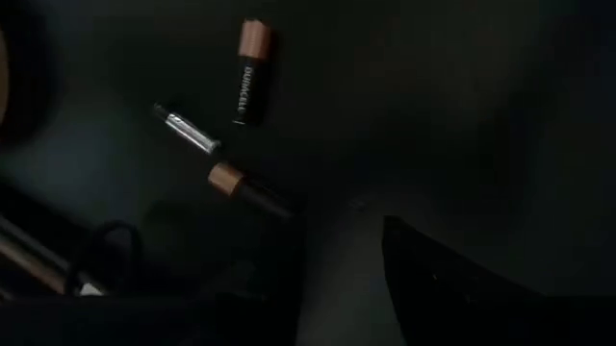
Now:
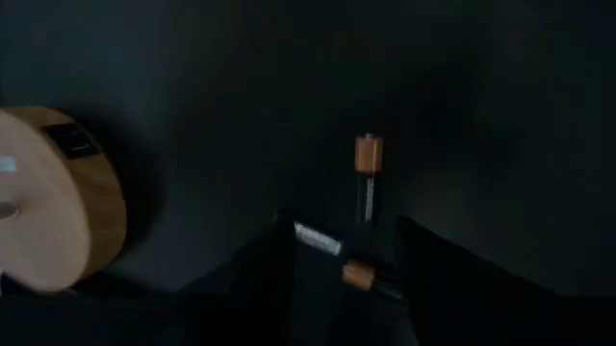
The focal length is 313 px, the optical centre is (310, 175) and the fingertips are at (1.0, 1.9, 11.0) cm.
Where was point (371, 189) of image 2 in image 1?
[247, 77]
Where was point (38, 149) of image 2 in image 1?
out of view
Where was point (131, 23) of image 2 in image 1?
out of view
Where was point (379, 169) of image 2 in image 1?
[263, 57]
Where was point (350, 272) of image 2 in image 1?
[215, 175]
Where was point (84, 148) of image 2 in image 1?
out of view
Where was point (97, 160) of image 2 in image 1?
out of view
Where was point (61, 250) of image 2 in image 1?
out of view
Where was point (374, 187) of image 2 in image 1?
[253, 76]
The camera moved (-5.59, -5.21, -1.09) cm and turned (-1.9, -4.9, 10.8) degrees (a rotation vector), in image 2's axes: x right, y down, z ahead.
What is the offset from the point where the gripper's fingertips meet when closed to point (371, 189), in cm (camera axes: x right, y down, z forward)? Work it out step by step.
In image 1: (247, 77)
Lens distortion: small
Without the rotation = (247, 77) rotated by (1.9, 4.9, -10.8) degrees = (256, 78)
Disparity in x = 256 - 371 = -115 px
Pixels from centre = 256 - 310 = -54 px
Depth = (focal length * move right - pixels from centre * move ahead) / disparity = (313 * (-5.59) - (-54) * (-1.09)) / (-115) = (-1749.67 - 58.86) / (-115) = -1808.53 / (-115) = 15.7 cm
Right of the camera = (x - centre x) * depth / focal length = (371 - 310) * 15.7 / 313 = 3.1 cm
Down from the camera = (y - centre y) * depth / focal length = (189 - 175) * 15.7 / 313 = 0.7 cm
From the fingertips = (right, down, depth) - fingertips = (3.1, 0.7, 15.7) - (1.0, 1.9, 11.0) = (2.1, -1.2, 4.7) cm
Between the fingers? no
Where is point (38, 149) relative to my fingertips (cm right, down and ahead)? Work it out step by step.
In image 1: out of view, so can't triangulate
Depth ~ 19.1 cm
Right of the camera ~ -16.8 cm
Down from the camera ~ -1.6 cm
From the fingertips = (right, down, depth) - fingertips = (-16.8, -1.6, 19.1) - (1.0, 1.9, 11.0) = (-17.8, -3.5, 8.1) cm
Between the fingers? no
